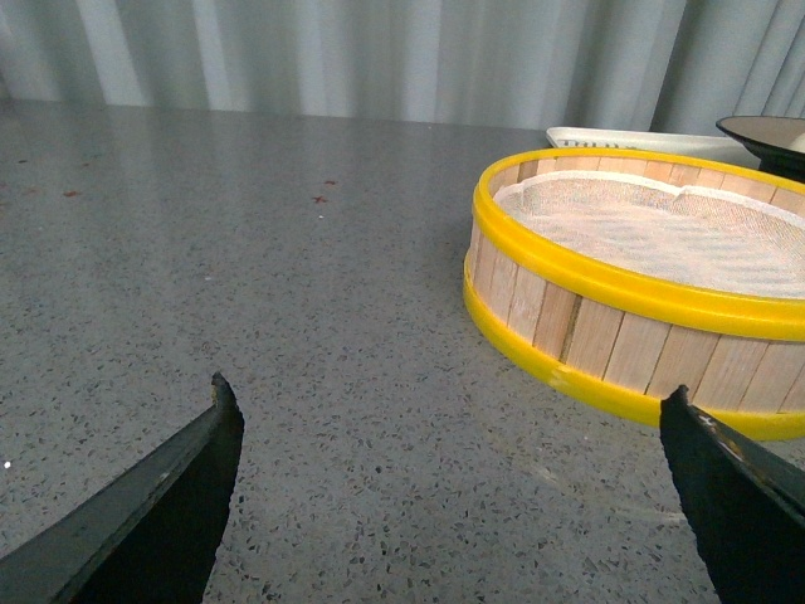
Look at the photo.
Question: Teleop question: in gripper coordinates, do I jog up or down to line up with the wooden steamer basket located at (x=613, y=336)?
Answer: You'd move down.

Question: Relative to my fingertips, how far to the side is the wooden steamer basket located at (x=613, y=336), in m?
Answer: It's 0.079 m right.

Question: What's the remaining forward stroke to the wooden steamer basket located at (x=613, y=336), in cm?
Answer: 9.8 cm more.

